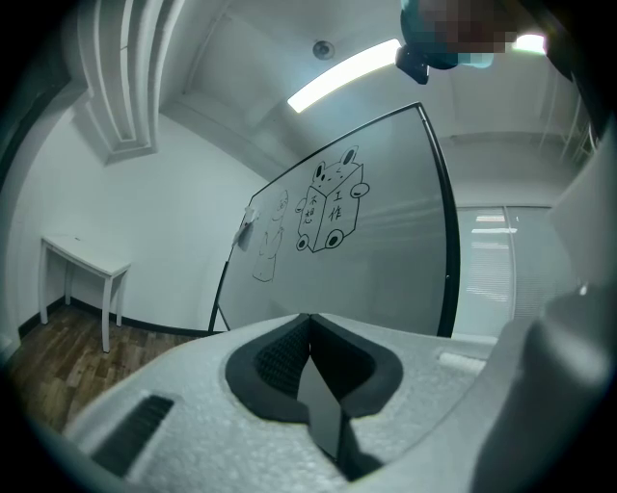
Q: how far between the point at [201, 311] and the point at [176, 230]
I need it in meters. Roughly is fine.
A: About 1.05 meters apart.
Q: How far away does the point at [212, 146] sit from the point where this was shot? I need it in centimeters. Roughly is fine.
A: I'd say 155 centimeters.
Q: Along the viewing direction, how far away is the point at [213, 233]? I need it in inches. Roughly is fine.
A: That's 65 inches.
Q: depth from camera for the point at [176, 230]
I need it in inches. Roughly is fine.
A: The depth is 52 inches.
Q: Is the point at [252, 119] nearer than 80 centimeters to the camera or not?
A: No.
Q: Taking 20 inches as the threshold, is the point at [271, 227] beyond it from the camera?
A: Yes.
